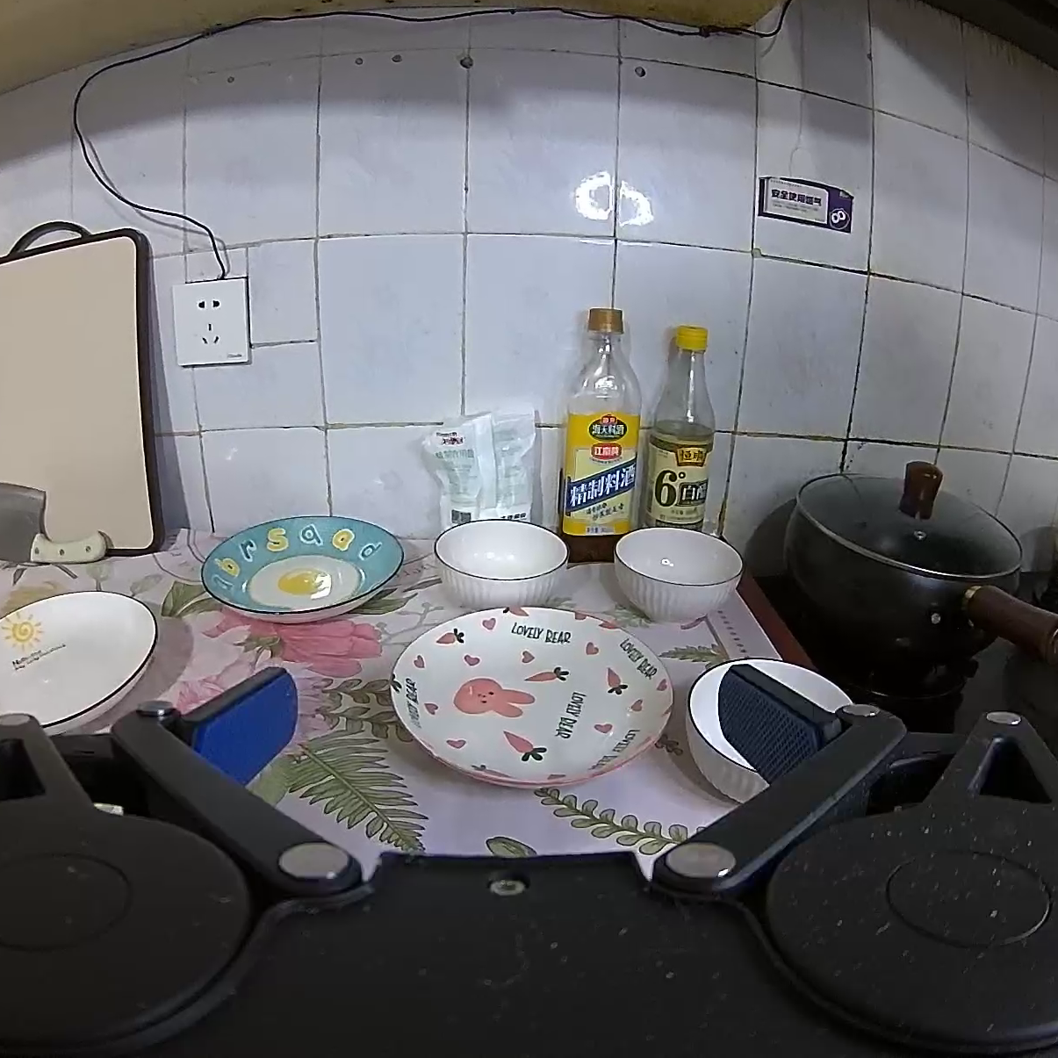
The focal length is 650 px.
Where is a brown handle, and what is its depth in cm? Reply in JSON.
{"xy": [1054, 636], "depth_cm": 29.3}
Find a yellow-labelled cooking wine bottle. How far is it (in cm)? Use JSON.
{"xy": [605, 401], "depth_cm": 64.0}
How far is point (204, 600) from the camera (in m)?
0.600
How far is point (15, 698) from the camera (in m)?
0.434
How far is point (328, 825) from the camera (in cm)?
36.5
